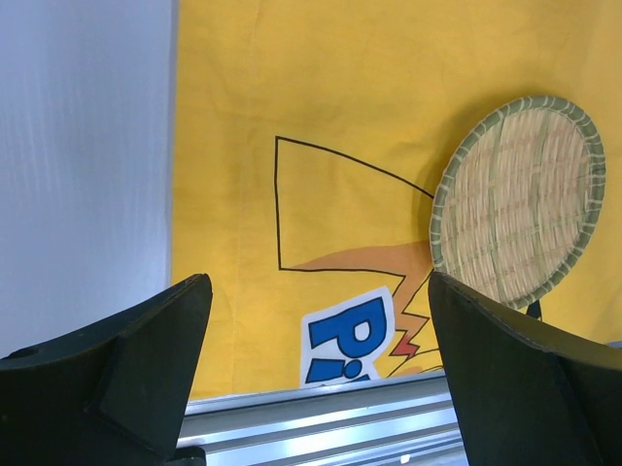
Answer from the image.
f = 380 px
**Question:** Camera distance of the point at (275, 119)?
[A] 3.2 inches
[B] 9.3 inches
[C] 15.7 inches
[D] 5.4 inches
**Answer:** [B]

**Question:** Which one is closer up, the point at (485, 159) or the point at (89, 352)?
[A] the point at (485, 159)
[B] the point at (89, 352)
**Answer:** [B]

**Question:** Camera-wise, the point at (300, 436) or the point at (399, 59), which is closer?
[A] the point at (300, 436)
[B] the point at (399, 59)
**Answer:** [B]

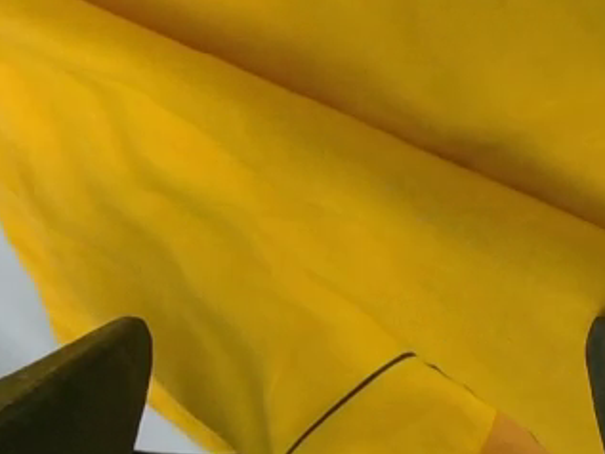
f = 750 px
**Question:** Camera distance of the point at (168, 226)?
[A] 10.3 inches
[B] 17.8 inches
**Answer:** [A]

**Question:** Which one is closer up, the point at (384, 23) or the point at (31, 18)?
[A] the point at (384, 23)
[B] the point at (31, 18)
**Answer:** [A]

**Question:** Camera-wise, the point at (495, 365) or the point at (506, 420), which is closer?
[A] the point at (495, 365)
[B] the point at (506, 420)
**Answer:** [A]

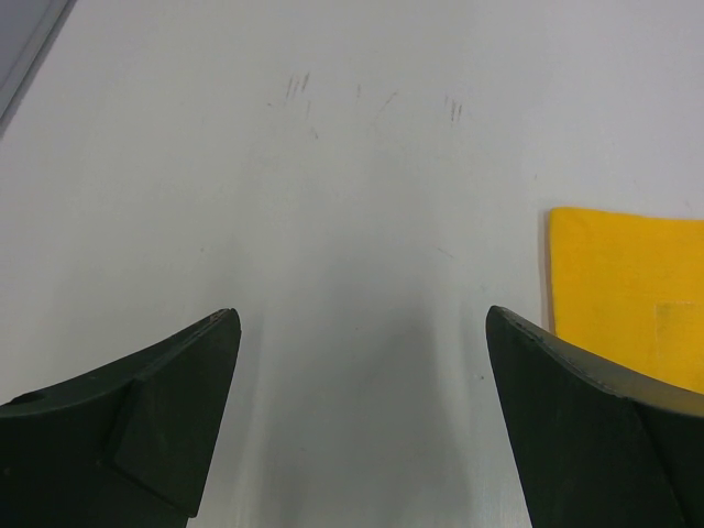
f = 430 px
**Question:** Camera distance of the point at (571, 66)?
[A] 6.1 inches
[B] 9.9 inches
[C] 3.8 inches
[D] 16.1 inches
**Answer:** [B]

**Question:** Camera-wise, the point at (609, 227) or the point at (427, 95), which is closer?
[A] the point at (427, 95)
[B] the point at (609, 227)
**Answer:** [B]

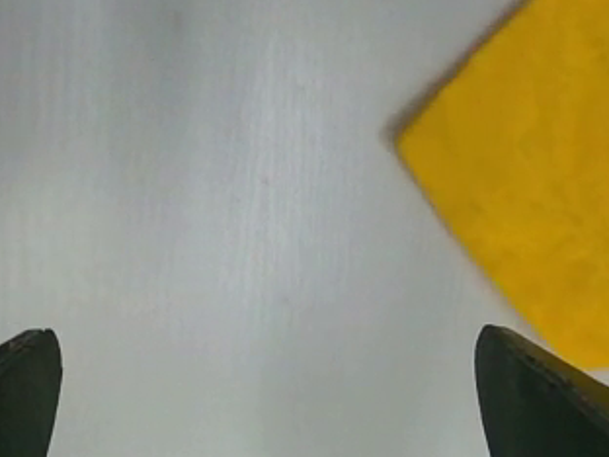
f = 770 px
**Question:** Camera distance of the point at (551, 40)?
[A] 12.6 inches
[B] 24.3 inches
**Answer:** [A]

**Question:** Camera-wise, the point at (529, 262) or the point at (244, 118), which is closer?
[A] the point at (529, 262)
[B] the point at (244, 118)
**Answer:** [B]

